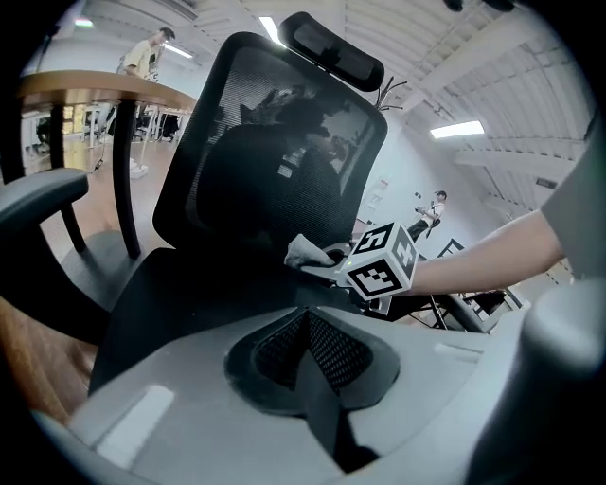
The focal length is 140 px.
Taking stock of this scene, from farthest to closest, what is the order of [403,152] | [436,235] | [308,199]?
1. [436,235]
2. [403,152]
3. [308,199]

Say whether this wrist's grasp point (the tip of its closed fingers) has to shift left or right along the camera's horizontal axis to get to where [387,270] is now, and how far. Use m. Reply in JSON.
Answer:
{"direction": "right", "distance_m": 0.088}

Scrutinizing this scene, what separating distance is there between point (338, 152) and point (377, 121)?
8.24 inches

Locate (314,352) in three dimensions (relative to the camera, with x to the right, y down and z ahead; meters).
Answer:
(0.009, 0.086, 0.091)

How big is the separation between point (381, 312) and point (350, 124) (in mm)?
450

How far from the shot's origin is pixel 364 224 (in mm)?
3297

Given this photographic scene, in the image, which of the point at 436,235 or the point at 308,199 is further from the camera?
the point at 436,235

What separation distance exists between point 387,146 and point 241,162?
12.089 feet

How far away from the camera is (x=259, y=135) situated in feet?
0.780

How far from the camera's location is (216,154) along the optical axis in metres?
0.213

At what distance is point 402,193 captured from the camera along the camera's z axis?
9.892 ft

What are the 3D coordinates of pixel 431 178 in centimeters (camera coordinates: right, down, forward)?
(322.2, -152.6, 271.9)

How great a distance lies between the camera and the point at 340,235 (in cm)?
38.8

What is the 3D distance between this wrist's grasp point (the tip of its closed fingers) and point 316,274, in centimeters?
14.0

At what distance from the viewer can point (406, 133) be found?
2.410 m

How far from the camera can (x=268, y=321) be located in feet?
0.273

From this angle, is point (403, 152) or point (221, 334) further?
point (403, 152)

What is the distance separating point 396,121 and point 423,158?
1.105 meters

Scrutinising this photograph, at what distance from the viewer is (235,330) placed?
70 mm

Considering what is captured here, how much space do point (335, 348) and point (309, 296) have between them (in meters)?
0.250

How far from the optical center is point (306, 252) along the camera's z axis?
10.24 inches

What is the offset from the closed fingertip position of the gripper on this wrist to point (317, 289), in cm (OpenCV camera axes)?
(2.9, 7.4, 23.9)

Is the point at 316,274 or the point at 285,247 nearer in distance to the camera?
the point at 316,274

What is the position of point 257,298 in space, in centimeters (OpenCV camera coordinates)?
(-8.7, 11.3, 25.1)

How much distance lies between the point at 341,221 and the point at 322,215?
0.061 metres

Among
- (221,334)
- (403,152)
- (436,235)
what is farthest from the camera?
(436,235)

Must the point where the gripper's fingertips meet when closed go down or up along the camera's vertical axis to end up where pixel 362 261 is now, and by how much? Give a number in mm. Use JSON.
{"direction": "up", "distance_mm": 27}
